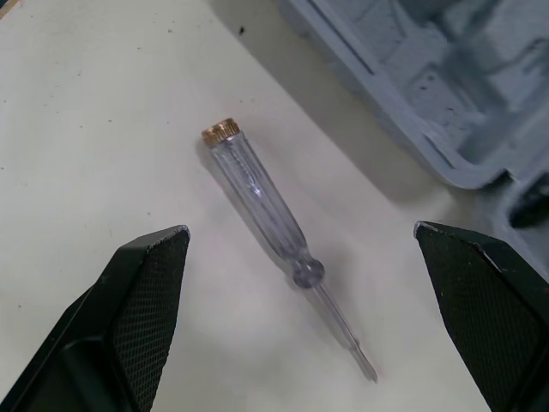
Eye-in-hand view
From where this photo was taken, how far away is the spot at (219,356), in inches? A rough figure will do.

5 inches

Report the depth value at the spot at (210,53). [inches] A rough figure will do.

4 inches

i need the depth for the spot at (95,160)
[inches] A rough figure will do.

4 inches

